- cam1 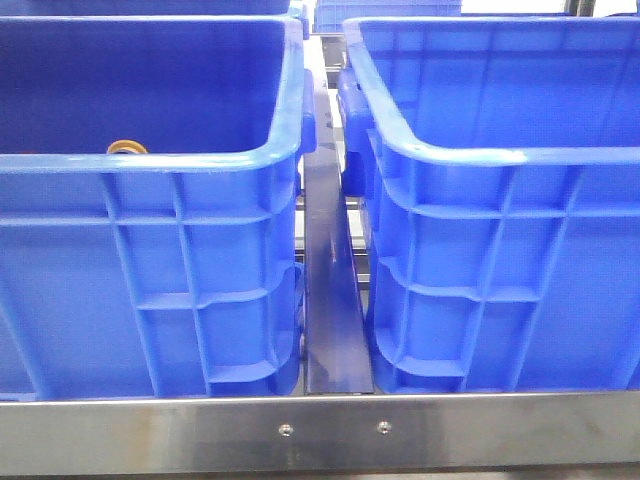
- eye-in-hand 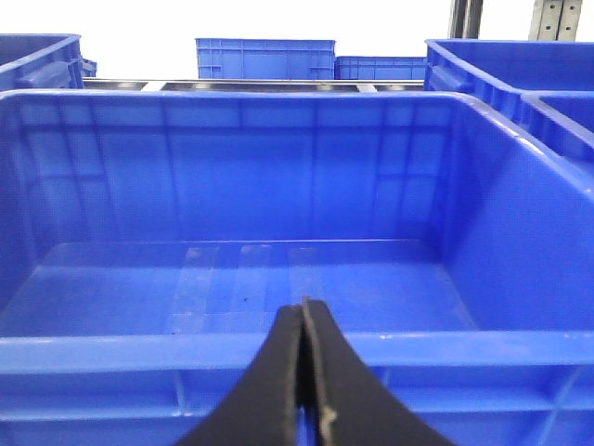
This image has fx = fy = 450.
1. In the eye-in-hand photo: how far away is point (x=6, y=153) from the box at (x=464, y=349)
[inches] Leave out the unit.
15.5
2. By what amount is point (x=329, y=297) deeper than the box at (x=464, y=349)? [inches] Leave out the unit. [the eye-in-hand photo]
9.7
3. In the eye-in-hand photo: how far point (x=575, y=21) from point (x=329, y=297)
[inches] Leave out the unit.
46.0
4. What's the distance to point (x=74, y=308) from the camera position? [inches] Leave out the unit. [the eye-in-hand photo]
15.1
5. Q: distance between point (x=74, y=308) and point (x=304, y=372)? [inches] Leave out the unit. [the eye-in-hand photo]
13.7
